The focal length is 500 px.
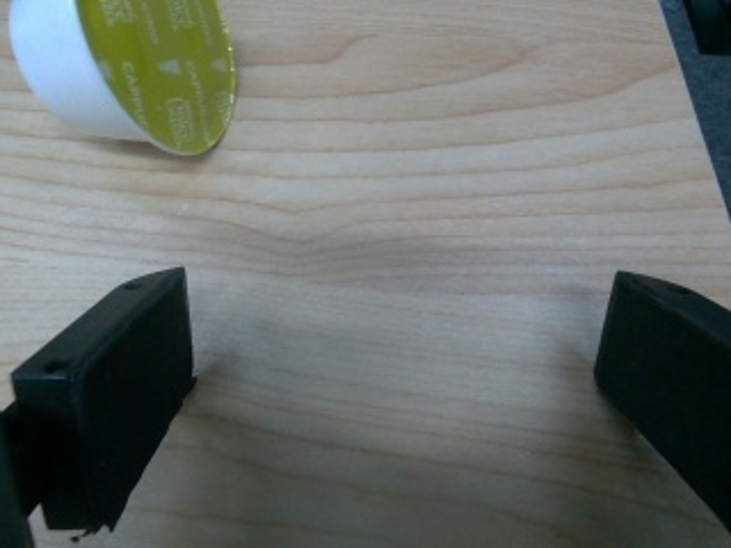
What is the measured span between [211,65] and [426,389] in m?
0.10

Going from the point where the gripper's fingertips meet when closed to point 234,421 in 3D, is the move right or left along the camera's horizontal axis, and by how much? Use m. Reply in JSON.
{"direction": "left", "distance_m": 0.030}

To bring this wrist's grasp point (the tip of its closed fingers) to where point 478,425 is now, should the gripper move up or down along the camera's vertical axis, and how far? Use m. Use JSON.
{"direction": "down", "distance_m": 0.023}

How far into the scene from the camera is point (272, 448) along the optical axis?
9.5 centimetres

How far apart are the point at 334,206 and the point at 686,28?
4.373 ft

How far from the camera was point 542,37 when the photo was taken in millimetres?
152

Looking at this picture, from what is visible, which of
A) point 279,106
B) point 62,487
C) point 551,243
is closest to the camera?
point 62,487

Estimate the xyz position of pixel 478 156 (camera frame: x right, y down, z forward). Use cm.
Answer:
(2.9, -3.0, 13.0)

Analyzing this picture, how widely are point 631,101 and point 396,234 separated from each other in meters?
0.08

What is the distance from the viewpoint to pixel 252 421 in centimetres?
9.7

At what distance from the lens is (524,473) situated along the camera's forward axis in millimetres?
94

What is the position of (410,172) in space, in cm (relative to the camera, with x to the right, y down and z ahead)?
(1.1, -2.6, 12.7)

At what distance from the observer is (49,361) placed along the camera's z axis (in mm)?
58

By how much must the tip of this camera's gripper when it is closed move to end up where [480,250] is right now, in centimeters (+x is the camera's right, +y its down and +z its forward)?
(2.3, -1.2, 0.4)

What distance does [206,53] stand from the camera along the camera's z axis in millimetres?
123

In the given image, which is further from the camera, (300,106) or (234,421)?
(300,106)

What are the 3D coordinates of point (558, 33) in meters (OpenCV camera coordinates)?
(0.059, -0.074, 0.153)

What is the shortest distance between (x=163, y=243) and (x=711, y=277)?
12.6 cm

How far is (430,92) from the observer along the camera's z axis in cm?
14.1

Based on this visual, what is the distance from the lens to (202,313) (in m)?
0.11

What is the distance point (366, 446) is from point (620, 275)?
5.5 centimetres

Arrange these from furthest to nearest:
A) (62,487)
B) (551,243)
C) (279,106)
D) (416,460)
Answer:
(279,106), (551,243), (416,460), (62,487)

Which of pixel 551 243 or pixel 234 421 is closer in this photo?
pixel 234 421

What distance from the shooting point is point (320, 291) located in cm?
11.1

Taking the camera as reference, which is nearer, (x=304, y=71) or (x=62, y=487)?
(x=62, y=487)

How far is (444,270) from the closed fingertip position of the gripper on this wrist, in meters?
0.02

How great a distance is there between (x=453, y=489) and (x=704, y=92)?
1.22m
